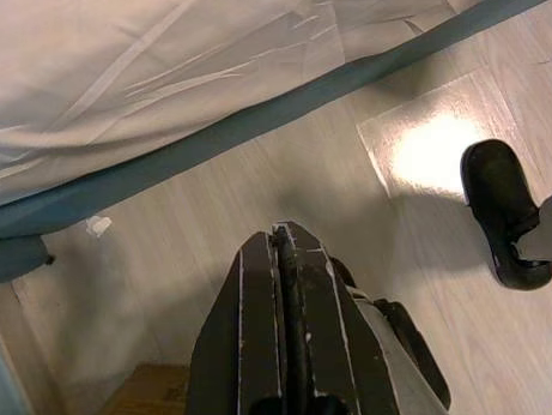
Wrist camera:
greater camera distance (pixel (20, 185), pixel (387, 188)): pixel (387, 188)
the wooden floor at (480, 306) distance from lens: 26.3 inches
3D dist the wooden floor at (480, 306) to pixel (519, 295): 2.0 inches
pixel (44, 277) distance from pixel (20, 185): 14.4 inches
